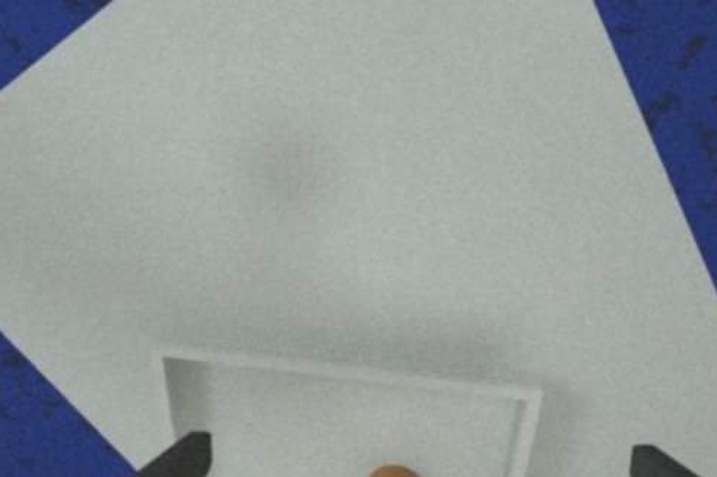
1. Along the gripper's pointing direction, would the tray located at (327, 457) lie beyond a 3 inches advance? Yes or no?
Yes
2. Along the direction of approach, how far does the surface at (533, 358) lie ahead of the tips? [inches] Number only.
4.9
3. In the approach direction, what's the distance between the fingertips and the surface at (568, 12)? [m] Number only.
0.082
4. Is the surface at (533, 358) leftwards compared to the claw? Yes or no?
No
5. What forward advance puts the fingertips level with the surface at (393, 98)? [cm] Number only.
9.8
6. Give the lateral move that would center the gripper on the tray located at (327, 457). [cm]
4.4 to the left
